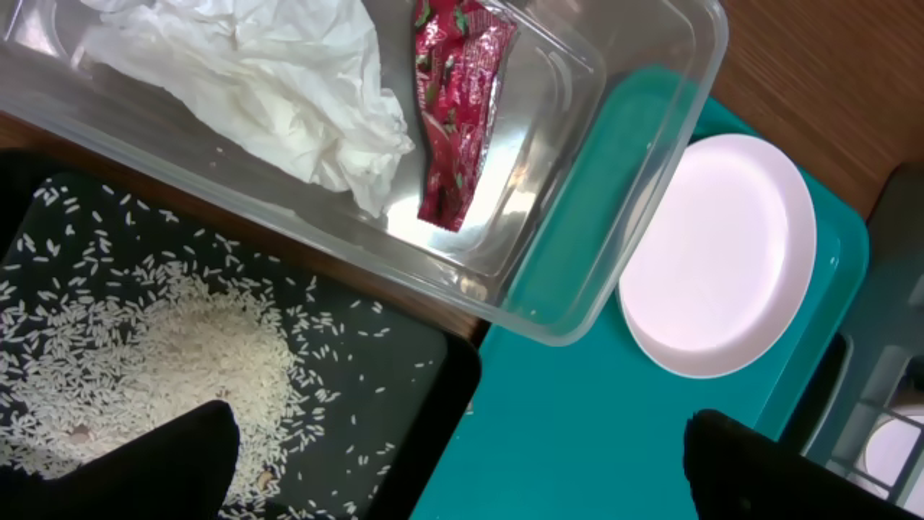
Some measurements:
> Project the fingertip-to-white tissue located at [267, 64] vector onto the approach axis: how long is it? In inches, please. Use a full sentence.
Along where the gripper points, the separation between its tips and the white tissue located at [267, 64] is 7.1 in.
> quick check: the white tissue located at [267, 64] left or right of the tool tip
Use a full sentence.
The side of the gripper that the white tissue located at [267, 64] is on is the left.
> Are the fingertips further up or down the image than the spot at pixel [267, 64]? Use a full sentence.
The fingertips are further down in the image.
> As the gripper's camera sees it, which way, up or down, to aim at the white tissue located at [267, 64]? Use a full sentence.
For the fingers to point right at the white tissue located at [267, 64], the wrist-cam view says move up.
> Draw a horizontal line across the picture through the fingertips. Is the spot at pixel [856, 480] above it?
No.
